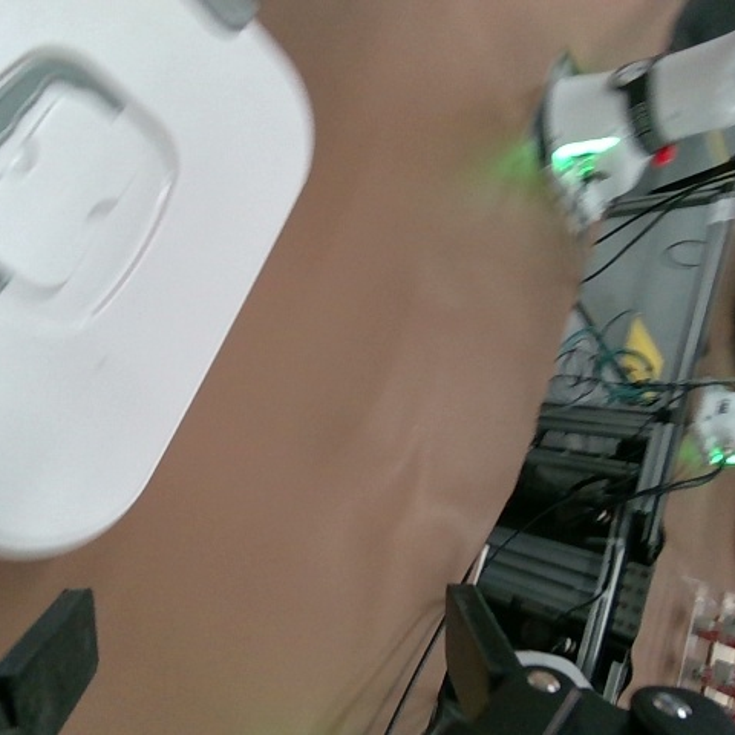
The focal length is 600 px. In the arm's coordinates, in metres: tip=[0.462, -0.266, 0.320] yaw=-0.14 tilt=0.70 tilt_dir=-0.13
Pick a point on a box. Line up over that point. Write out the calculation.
Box: pixel (170, 385)
Going straight down, the gripper lands at: (64, 476)
Offset right in the picture ≈ 0.063 m
Offset up in the picture ≈ 0.041 m
Picture right, in the arm's axes = (cos(yaw), sin(yaw)) = (cos(-0.14), sin(-0.14)) = (0.990, -0.140)
Picture up, in the arm's axes = (-sin(yaw), cos(yaw)) = (0.140, 0.990)
Move = offset right * picture right + offset up * picture up = 0.063 * (0.990, -0.140) + 0.041 * (0.140, 0.990) = (0.068, 0.032) m
Goal = tip + move = (0.462, -0.266) + (0.068, 0.032) = (0.530, -0.234) m
Length of the move = sqrt(0.068^2 + 0.032^2) = 0.075 m
Lined up already (within 0.02 m)? 0.075 >= 0.02, so no
